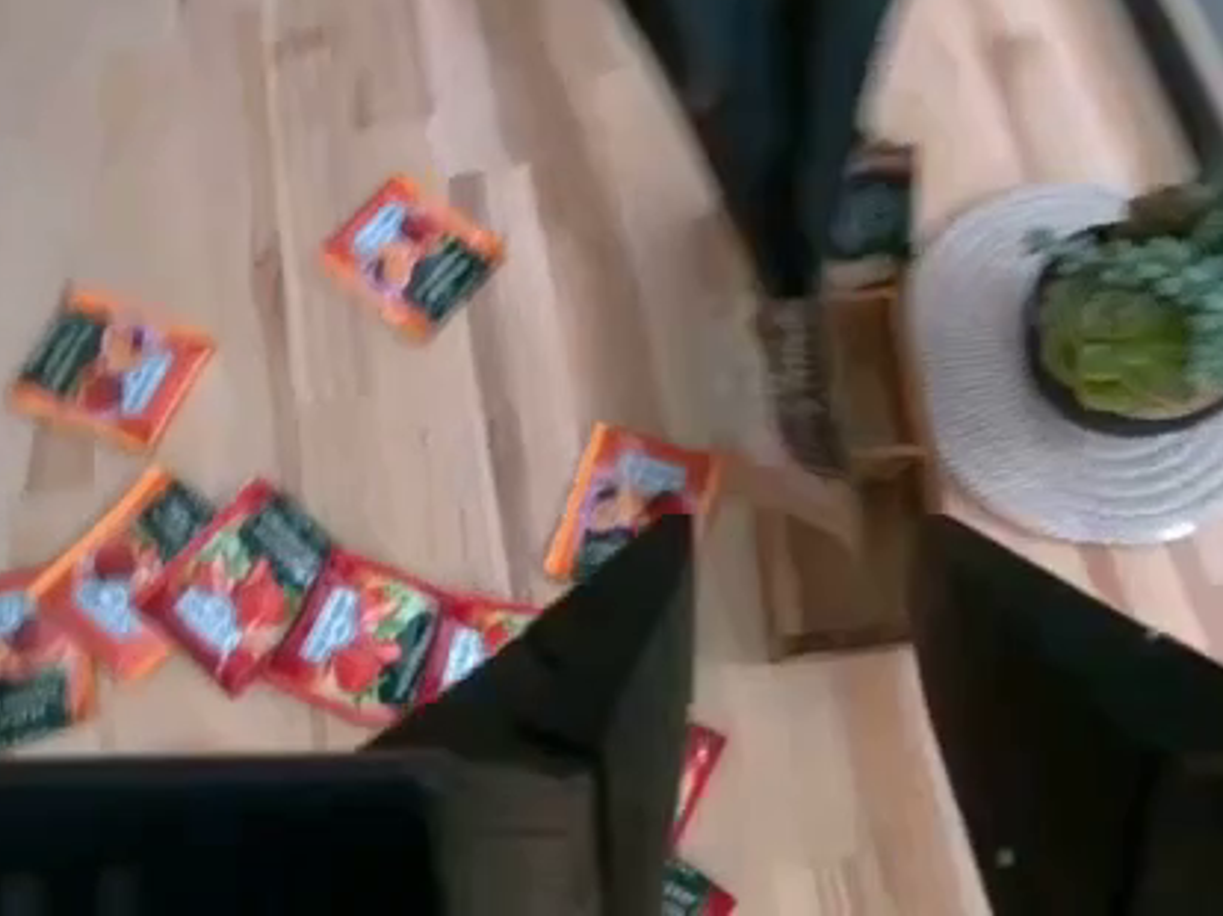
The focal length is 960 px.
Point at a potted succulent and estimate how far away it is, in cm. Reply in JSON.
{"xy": [1165, 305], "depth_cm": 39.9}
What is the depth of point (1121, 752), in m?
0.061
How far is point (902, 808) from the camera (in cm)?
41.6
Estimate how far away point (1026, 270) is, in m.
0.500
